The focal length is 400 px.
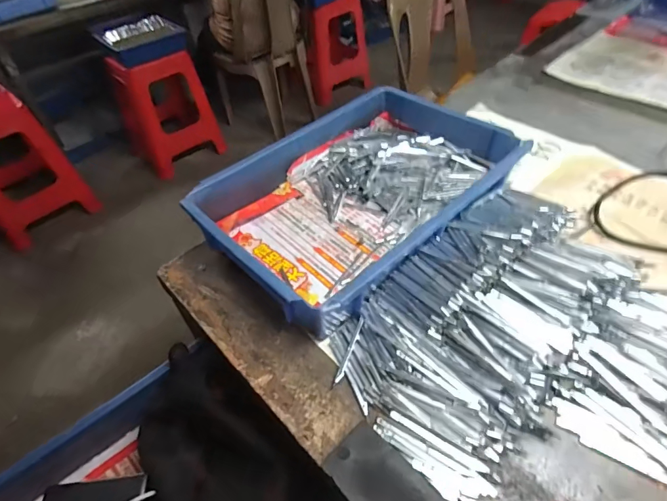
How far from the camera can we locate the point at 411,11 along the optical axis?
1211mm

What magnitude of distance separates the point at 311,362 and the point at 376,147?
386mm

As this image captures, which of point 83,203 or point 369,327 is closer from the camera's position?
point 369,327

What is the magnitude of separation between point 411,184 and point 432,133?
0.13 m

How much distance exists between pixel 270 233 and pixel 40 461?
0.41 m

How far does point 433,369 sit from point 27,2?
2.02m

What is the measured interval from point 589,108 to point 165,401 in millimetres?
909

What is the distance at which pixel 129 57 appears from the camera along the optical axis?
5.262ft

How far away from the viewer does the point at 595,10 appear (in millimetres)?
1195

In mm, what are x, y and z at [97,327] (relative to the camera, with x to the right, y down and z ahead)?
(-744, 242, 1224)

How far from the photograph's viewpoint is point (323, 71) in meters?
2.26

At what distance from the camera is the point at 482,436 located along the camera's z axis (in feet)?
1.22

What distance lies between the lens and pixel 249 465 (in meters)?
0.45

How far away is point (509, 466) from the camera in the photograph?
0.37 meters

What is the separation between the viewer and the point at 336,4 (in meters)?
2.13

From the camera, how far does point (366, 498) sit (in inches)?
13.58

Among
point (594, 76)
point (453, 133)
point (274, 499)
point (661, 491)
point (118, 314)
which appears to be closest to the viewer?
point (661, 491)

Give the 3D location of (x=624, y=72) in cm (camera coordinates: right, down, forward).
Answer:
(63.3, -38.8, 91.1)

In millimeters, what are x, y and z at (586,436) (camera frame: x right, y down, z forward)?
(233, 171, 385)

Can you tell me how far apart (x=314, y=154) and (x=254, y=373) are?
384 millimetres

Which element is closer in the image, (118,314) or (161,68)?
(118,314)

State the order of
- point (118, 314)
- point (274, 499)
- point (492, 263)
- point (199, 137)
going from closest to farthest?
point (274, 499)
point (492, 263)
point (118, 314)
point (199, 137)

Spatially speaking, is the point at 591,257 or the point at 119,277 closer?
the point at 591,257
